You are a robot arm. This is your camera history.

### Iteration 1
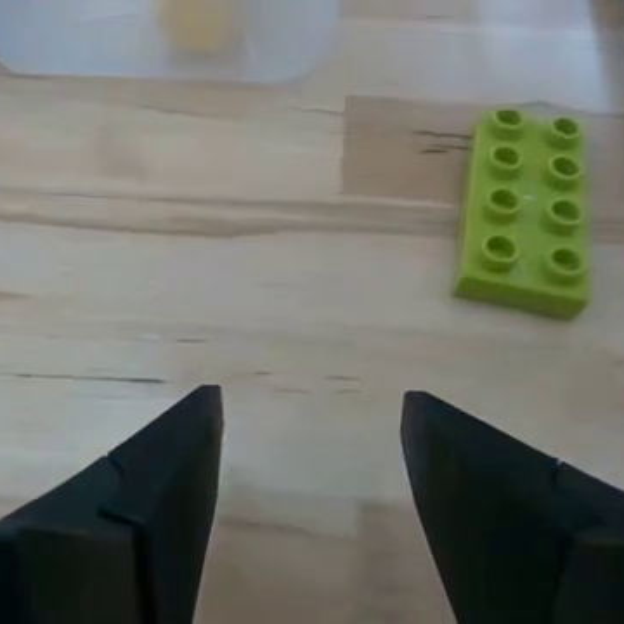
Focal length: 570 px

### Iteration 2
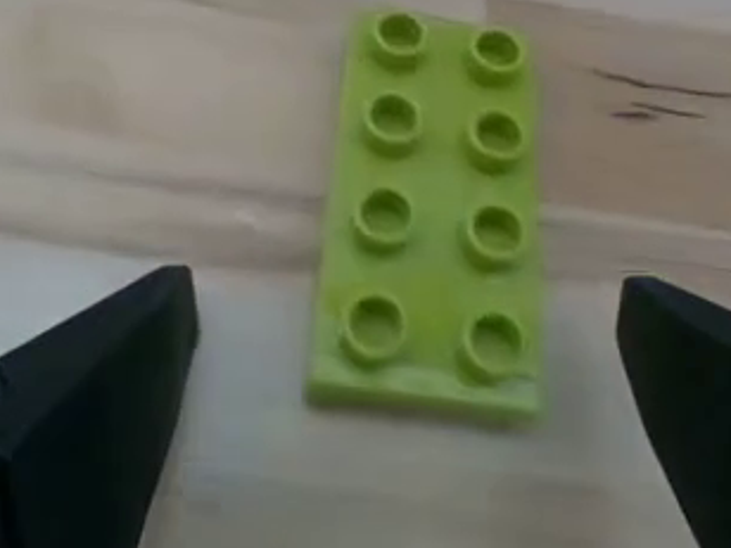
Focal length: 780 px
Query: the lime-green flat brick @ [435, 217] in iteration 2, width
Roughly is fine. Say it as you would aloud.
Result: Thirty-one millimetres.
